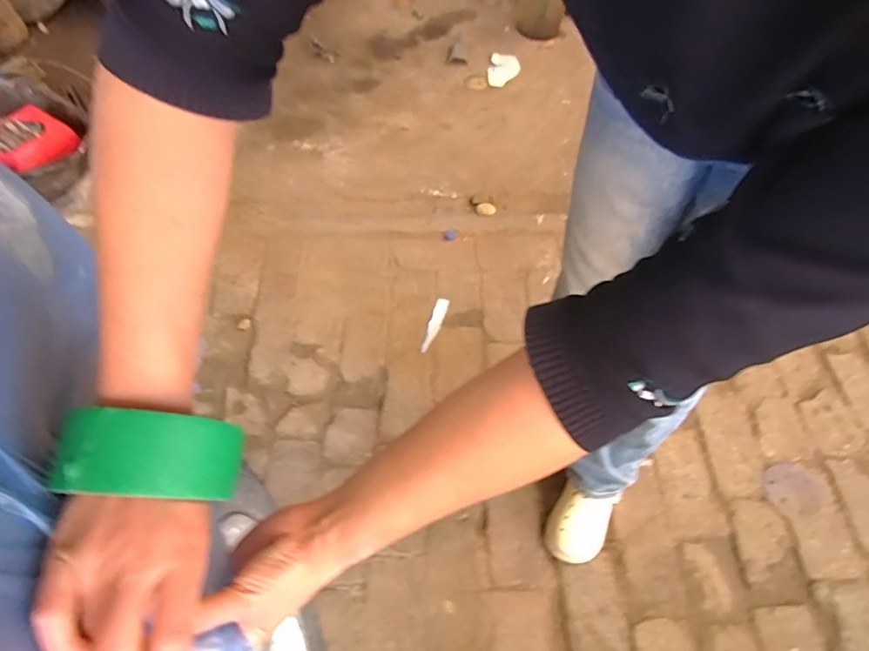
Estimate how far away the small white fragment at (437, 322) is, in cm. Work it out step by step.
Edge pixels: (445, 298), (422, 353)
Real size ≈ 15.5 cm
Apparent size = √((445 - 422)² + (353 - 298)²) = 60 px
Focal length ≈ 500 px
Distance = focal length · real size / apparent size = 500 · 15.5 / 60 = 129.2 cm
